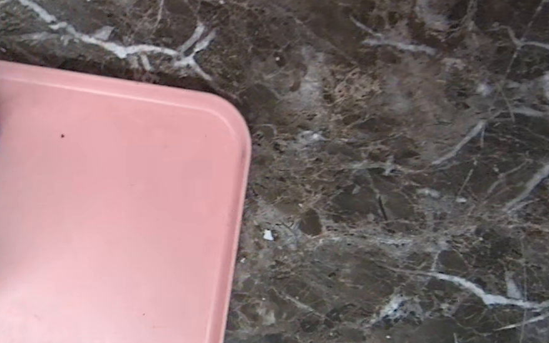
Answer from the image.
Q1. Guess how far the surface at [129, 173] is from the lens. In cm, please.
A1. 27.5

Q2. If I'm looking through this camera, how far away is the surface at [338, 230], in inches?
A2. 12.4

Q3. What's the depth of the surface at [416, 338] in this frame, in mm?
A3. 328

